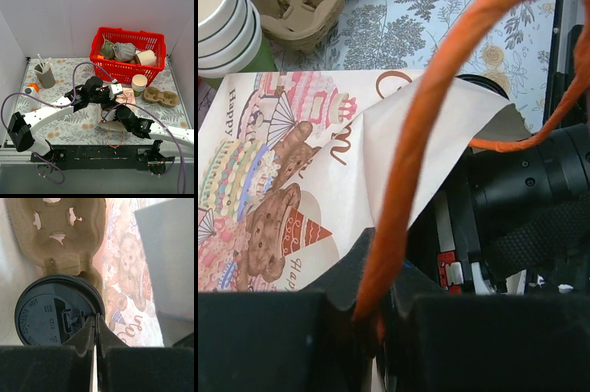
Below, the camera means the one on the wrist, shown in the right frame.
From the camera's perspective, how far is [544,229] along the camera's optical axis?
0.455 ft

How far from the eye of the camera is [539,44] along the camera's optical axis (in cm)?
41.2

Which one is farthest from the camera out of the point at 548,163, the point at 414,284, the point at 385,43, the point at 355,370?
the point at 385,43

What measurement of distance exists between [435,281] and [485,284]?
2.1cm

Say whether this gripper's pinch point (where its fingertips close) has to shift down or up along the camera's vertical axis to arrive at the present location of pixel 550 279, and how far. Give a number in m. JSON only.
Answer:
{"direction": "down", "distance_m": 0.072}

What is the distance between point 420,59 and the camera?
1.327 feet

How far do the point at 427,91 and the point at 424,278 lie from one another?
0.166 feet

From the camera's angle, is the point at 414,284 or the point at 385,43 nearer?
the point at 414,284

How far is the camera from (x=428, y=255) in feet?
0.47

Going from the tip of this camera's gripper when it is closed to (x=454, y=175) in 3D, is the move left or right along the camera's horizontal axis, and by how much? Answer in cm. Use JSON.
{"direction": "right", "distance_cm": 3.4}

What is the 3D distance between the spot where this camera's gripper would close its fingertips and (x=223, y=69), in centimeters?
22.2

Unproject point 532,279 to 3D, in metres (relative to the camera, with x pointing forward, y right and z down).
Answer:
(0.353, 0.151, 0.092)

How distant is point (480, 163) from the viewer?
0.15 m

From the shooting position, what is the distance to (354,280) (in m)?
0.09

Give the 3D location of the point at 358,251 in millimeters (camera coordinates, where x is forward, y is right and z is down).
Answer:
(111, -12, 19)

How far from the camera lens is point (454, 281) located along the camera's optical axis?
13.0 cm

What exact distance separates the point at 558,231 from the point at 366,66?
0.33m

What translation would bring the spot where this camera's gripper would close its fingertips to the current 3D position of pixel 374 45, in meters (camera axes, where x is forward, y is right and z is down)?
(0.258, -0.017, -0.211)

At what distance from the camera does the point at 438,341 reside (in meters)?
0.03

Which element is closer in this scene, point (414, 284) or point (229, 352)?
point (229, 352)

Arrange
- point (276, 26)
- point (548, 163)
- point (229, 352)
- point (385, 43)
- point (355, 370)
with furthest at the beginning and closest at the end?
point (385, 43) → point (276, 26) → point (548, 163) → point (355, 370) → point (229, 352)

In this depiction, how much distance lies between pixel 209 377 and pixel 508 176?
138 mm

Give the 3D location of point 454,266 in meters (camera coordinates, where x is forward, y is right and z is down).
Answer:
(0.132, 0.025, 0.029)

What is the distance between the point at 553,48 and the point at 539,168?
35.2cm

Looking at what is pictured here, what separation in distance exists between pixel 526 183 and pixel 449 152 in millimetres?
36

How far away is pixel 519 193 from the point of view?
0.465 feet
